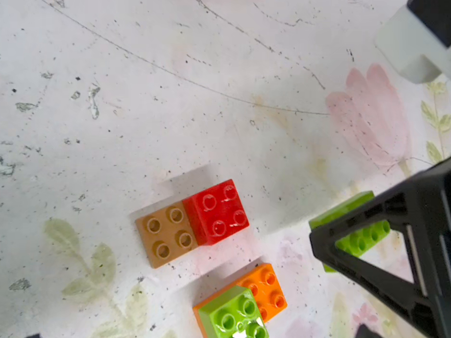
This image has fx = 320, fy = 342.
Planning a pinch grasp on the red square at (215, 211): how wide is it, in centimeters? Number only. 3.5
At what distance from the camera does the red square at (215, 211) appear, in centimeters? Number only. 20.7
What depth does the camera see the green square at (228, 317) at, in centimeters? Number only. 19.5
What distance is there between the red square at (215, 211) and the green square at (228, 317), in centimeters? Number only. 6.0
